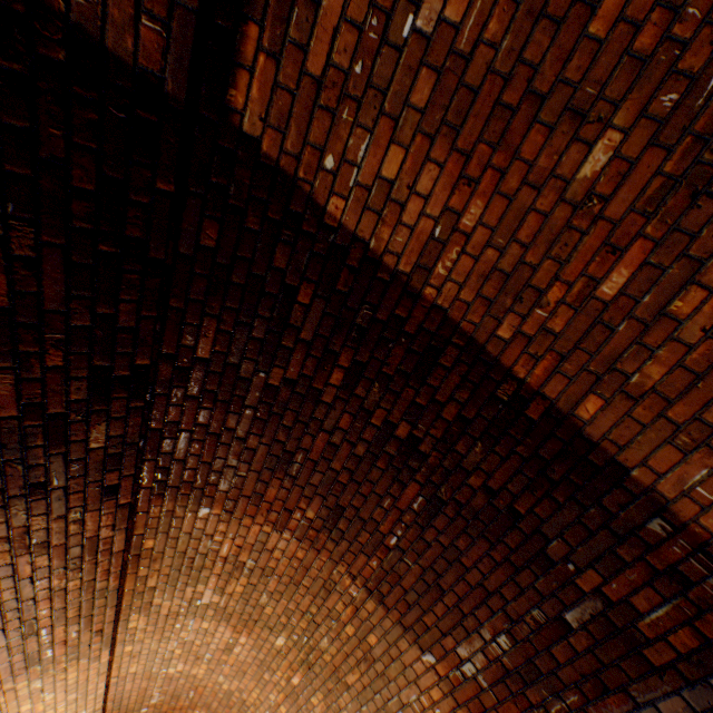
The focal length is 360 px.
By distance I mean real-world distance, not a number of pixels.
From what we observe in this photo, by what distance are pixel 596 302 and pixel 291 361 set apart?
1711 mm

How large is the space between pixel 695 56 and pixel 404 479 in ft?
8.32

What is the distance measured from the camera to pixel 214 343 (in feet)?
7.07

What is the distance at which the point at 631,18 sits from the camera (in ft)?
4.56

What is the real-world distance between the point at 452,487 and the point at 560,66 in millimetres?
2287

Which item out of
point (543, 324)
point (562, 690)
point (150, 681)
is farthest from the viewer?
point (150, 681)

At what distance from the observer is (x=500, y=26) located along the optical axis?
1470 millimetres

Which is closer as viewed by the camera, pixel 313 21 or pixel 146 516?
pixel 313 21

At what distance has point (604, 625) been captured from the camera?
190 cm

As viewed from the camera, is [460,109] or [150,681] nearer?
[460,109]

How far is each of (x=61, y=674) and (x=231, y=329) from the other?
425 cm

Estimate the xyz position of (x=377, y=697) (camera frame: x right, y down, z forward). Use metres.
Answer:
(0.19, 3.09, 3.23)

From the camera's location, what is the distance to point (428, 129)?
5.44 ft

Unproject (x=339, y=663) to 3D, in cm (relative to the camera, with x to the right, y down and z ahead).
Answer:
(-17, 303, 352)

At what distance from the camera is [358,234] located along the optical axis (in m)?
1.90

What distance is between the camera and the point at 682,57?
1.38 m

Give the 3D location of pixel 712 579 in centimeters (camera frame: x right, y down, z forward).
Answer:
(158, 99, 159)

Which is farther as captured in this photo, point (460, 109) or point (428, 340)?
point (428, 340)

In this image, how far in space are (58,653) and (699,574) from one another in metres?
4.95

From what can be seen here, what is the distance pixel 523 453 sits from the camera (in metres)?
2.09

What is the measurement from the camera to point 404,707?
300cm

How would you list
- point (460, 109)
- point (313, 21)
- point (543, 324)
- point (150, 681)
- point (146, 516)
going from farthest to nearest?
point (150, 681) > point (146, 516) > point (543, 324) > point (460, 109) > point (313, 21)

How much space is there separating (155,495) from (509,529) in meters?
2.58
